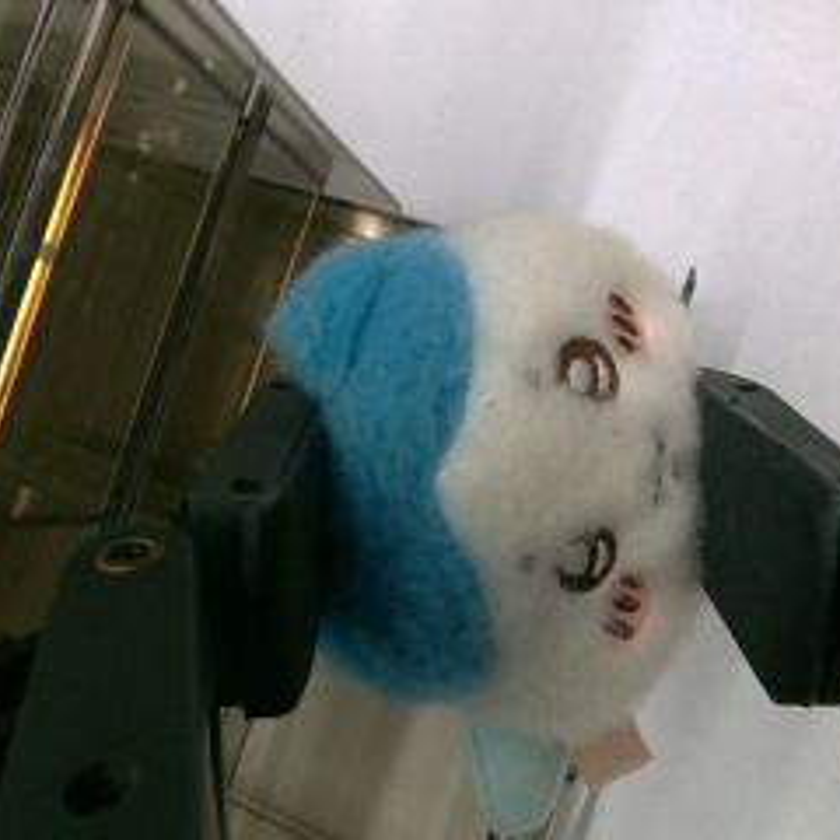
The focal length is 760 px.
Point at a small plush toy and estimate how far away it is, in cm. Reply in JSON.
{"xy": [505, 474], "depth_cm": 7.1}
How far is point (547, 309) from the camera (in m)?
0.08
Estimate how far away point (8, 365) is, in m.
0.10
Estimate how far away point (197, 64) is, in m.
0.11
